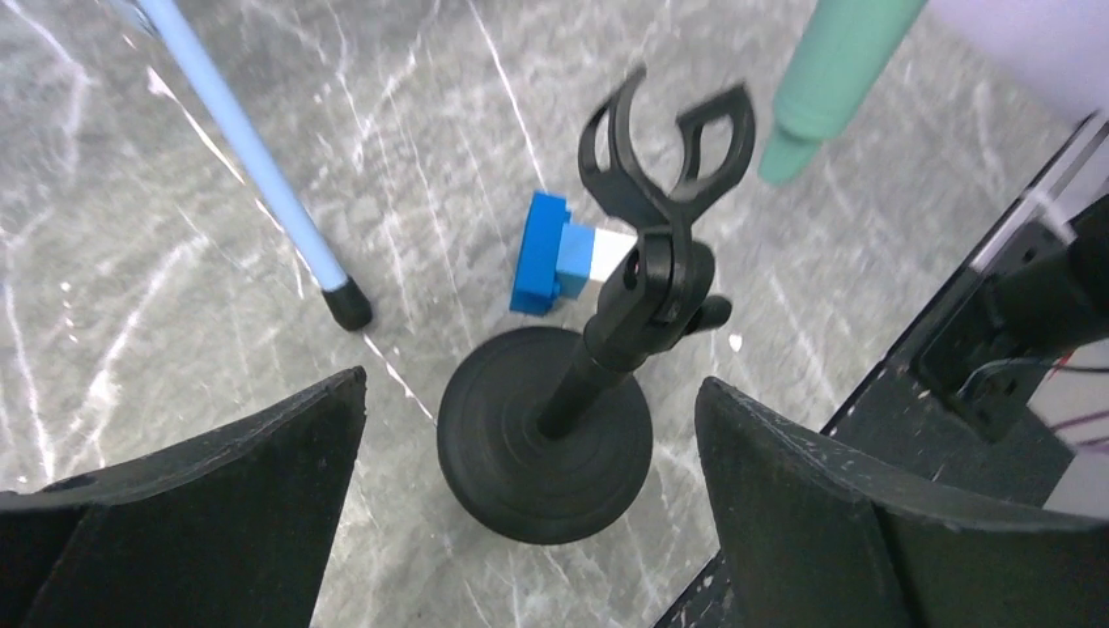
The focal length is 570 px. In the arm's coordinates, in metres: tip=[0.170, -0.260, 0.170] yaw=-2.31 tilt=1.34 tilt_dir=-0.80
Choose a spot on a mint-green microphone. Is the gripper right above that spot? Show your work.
Mint-green microphone: at (857, 29)
Where the gripper would land: (476, 475)
Offset right in the picture ≈ 0.104 m
Offset up in the picture ≈ 0.123 m
Picture right, in the arm's axes = (cos(yaw), sin(yaw)) = (cos(-2.31), sin(-2.31)) = (-0.674, -0.739)
Picture up, in the arm's axes = (-sin(yaw), cos(yaw)) = (0.739, -0.674)
Move = offset right × picture right + offset up × picture up = 0.104 × (-0.674, -0.739) + 0.123 × (0.739, -0.674) = (0.021, -0.160) m
Goal = tip + move = (0.170, -0.260) + (0.021, -0.160) = (0.191, -0.420) m
Length of the move = √(0.021² + (-0.160)²) = 0.161 m
Lined up (within 0.02 m)? 0.161 ≥ 0.02, so no
